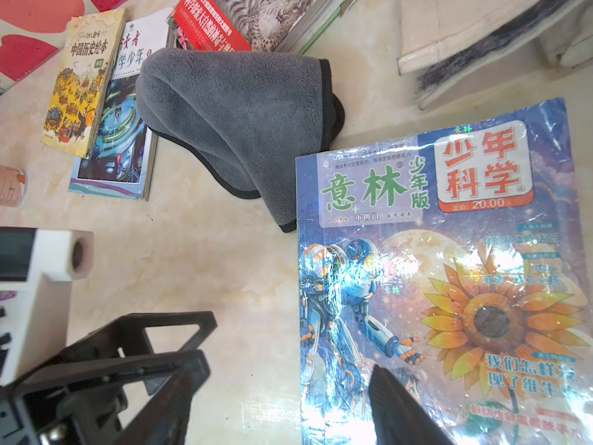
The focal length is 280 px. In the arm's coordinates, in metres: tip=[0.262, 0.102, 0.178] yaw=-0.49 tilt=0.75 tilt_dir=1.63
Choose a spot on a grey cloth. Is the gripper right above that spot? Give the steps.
Grey cloth: at (250, 108)
Spot straight below the gripper: (353, 329)
Error right in the image ≈ -0.076 m
Error up in the image ≈ 0.176 m
Image right, in the arm's axes = (cos(yaw), sin(yaw)) = (cos(-0.49), sin(-0.49)) = (0.882, -0.471)
Image up, in the arm's axes = (-sin(yaw), cos(yaw)) = (0.471, 0.882)
Move = error right × image right + error up × image up = -0.076 × (0.882, -0.471) + 0.176 × (0.471, 0.882) = (0.016, 0.191) m
Goal = tip + move = (0.262, 0.102) + (0.016, 0.191) = (0.278, 0.293) m
Length of the move = √(0.016² + 0.191²) = 0.192 m
Lined up (within 0.02 m)? 0.192 ≥ 0.02, so no
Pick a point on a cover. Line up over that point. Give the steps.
Cover: at (444, 284)
Spot straight below the gripper: (353, 329)
Error right in the image ≈ 0.065 m
Error up in the image ≈ 0.033 m
Image right, in the arm's axes = (cos(yaw), sin(yaw)) = (cos(-0.49), sin(-0.49)) = (0.882, -0.471)
Image up, in the arm's axes = (-sin(yaw), cos(yaw)) = (0.471, 0.882)
Move = error right × image right + error up × image up = 0.065 × (0.882, -0.471) + 0.033 × (0.471, 0.882) = (0.073, -0.002) m
Goal = tip + move = (0.262, 0.102) + (0.073, -0.002) = (0.335, 0.100) m
Length of the move = √(0.073² + (-0.002)²) = 0.073 m
Already lined up (within 0.02 m)? 0.073 ≥ 0.02, so no
